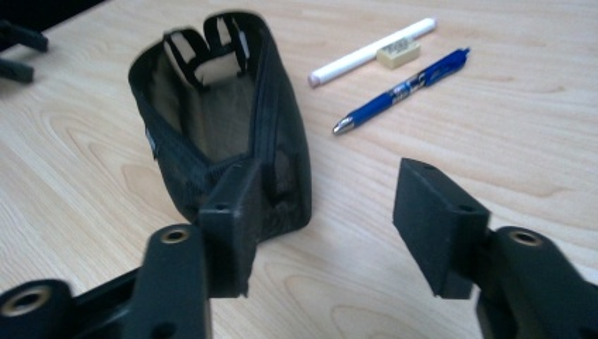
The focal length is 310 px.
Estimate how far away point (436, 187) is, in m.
0.081
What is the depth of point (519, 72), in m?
0.245
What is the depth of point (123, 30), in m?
0.457
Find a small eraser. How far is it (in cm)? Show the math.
Position in the image: (398, 52)
Edge pixels: (380, 62), (418, 43)
Apparent size = sqrt((418 - 380)**2 + (62 - 43)**2) = 42 px
Physical size ~ 3.6 cm
Depth = focal length * physical size / apparent size = 310 * 3.6 / 42 = 26.6 cm
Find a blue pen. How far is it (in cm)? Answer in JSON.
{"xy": [401, 88], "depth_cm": 24.0}
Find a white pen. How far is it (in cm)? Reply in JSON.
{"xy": [374, 48], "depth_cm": 28.4}
